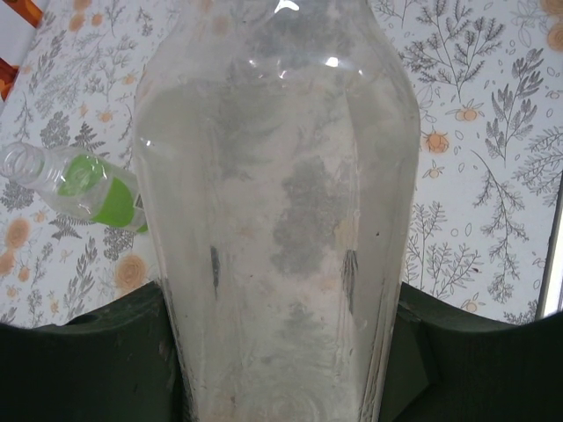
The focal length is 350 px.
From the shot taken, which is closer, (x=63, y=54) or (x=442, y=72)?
(x=442, y=72)

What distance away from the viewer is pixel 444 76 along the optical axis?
327 millimetres

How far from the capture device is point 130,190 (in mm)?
316

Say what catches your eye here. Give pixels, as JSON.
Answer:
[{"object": "colourless bottle", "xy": [281, 176]}]

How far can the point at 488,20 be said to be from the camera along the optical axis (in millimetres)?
327

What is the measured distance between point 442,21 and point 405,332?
1.217ft

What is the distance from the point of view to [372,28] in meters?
0.362

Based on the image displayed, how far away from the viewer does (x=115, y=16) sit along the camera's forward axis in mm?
487

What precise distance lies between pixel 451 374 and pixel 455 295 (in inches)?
10.38

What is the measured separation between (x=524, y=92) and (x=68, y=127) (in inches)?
20.92

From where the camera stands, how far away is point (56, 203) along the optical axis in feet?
0.919

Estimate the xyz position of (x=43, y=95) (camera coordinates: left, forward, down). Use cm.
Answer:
(34.1, 49.6, -16.9)

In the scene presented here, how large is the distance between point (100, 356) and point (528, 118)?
0.362 m

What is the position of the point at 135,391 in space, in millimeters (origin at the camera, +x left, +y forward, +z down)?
(29, 68, 36)

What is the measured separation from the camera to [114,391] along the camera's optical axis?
63mm

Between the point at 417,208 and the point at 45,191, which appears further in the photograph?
the point at 417,208

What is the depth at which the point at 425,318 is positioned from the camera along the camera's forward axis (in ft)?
0.240

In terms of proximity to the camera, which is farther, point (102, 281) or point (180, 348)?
point (102, 281)
